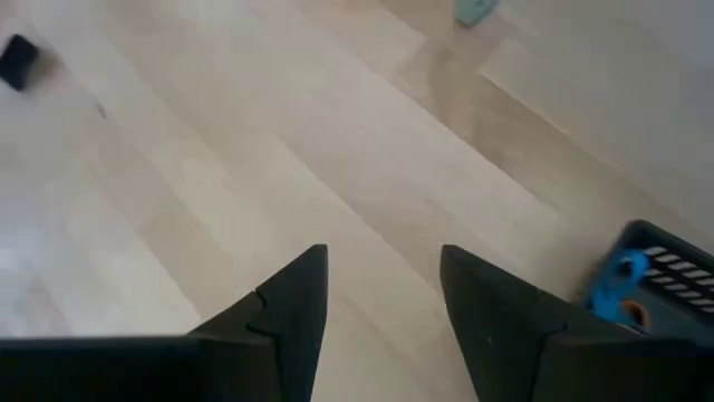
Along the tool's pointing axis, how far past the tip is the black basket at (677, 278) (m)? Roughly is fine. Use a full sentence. Along the tool axis, the black basket at (677, 278) sits beyond the tool tip by 0.07 m.
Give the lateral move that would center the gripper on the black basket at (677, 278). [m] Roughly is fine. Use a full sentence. To line the gripper up with the black basket at (677, 278), it needs to move 0.17 m to the right.
